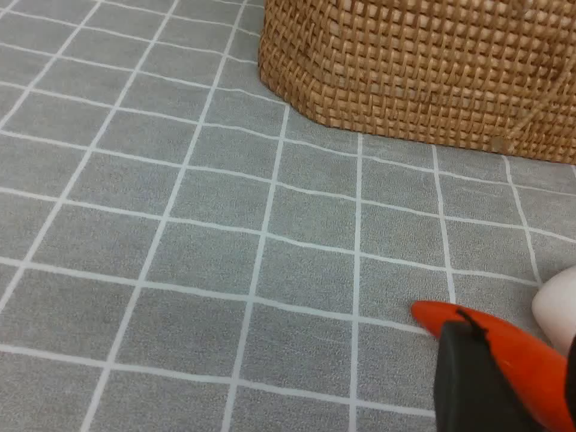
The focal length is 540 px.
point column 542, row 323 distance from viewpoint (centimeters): 24
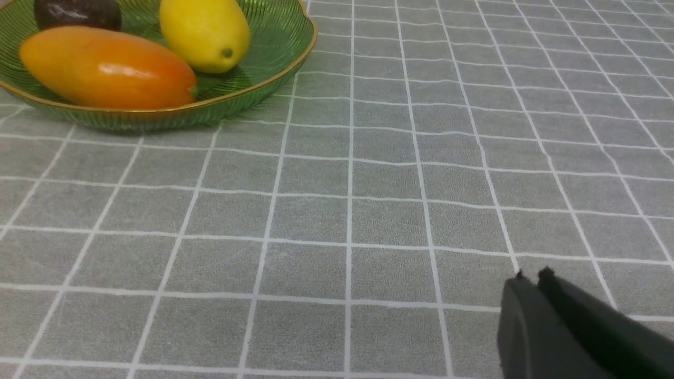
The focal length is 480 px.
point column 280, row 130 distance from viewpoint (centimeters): 36
